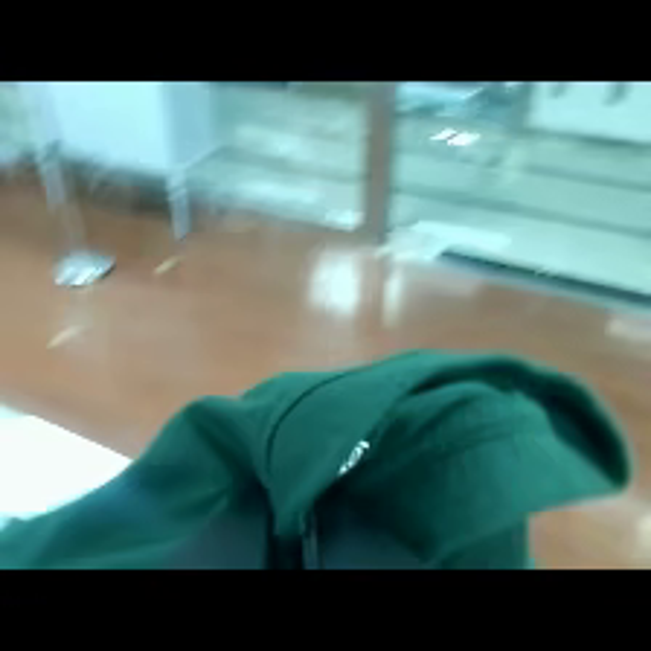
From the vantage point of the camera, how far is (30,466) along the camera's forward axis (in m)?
0.923

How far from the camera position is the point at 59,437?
968 millimetres

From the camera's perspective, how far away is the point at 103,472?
91.4 cm

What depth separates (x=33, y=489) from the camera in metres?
0.889
